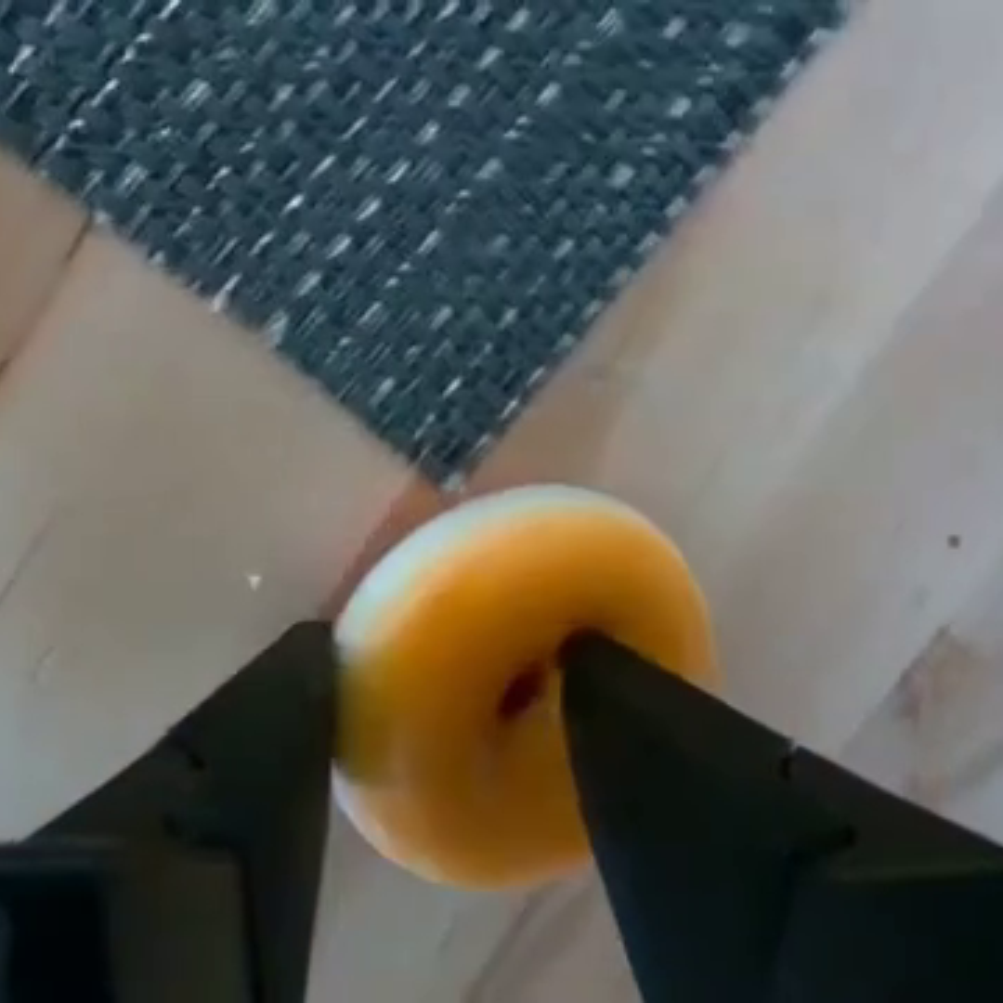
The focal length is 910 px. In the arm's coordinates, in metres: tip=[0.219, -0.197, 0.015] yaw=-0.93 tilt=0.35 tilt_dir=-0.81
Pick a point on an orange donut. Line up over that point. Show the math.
Orange donut: pixel (516, 678)
Where the gripper would land: (461, 668)
Offset right in the image: about 0.004 m
Offset up in the image: about 0.001 m
Image right, in the arm's axes = (cos(yaw), sin(yaw)) = (cos(-0.93), sin(-0.93)) = (0.598, -0.802)
Image up, in the arm's axes = (-sin(yaw), cos(yaw)) = (0.802, 0.598)
Move = offset right * image right + offset up * image up = 0.004 * (0.598, -0.802) + 0.001 * (0.802, 0.598) = (0.003, -0.003) m
Goal = tip + move = (0.219, -0.197) + (0.003, -0.003) = (0.222, -0.200) m
Distance to move = sqrt(0.003^2 + (-0.003)^2) = 0.004 m
Lined up to begin with (within 0.02 m)? 0.004 < 0.02, so yes
